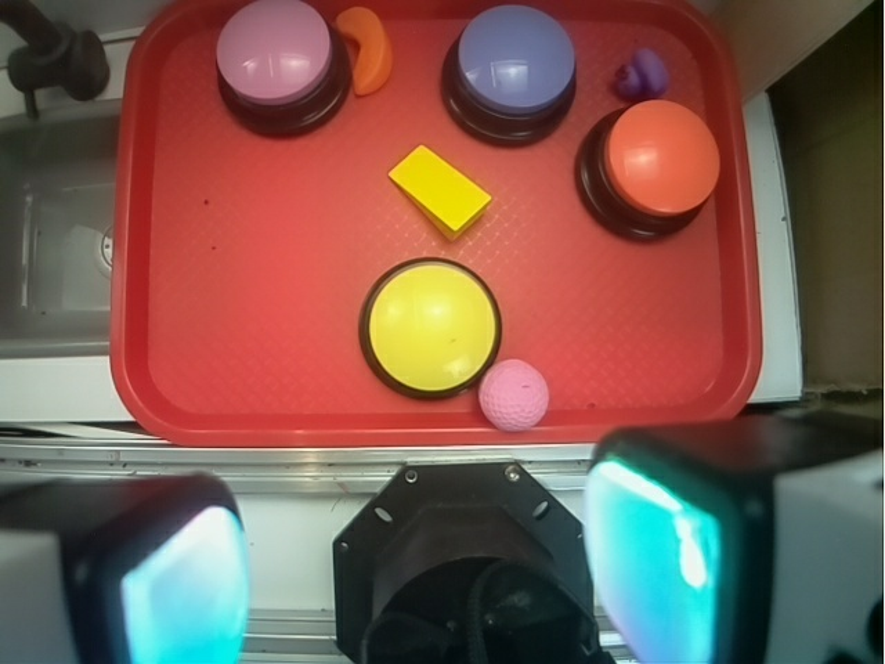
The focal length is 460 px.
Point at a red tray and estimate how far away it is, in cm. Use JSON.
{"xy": [248, 277], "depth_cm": 29.1}
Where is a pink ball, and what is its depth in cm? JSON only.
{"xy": [515, 393], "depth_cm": 25.9}
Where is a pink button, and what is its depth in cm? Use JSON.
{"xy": [273, 53], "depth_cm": 26.3}
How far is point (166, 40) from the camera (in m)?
0.292
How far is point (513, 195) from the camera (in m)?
0.293
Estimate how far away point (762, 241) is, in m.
0.300
